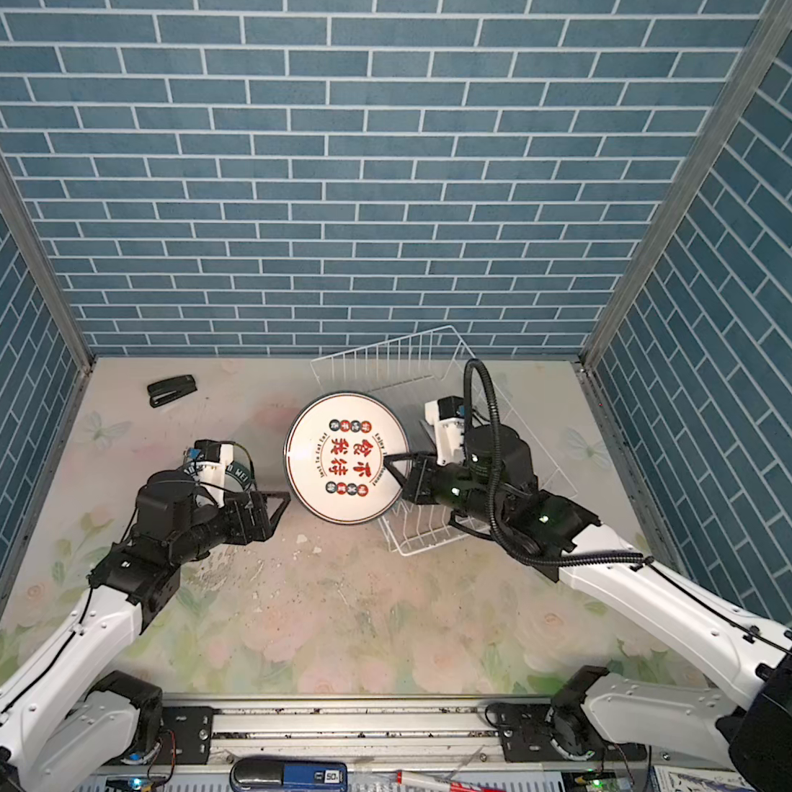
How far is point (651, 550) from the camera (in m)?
0.953
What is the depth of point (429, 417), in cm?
72.4
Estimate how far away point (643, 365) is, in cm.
108.2
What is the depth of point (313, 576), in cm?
90.5
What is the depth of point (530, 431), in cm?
96.7
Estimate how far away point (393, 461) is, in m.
0.769
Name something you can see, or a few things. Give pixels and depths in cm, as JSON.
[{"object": "black stapler", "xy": [176, 387], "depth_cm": 114.7}]
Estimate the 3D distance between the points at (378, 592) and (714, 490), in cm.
58.6
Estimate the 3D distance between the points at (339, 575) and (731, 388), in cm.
70.6
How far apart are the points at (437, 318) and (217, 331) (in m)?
0.498
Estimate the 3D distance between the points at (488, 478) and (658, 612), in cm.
19.6
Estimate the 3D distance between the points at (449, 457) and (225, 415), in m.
0.564
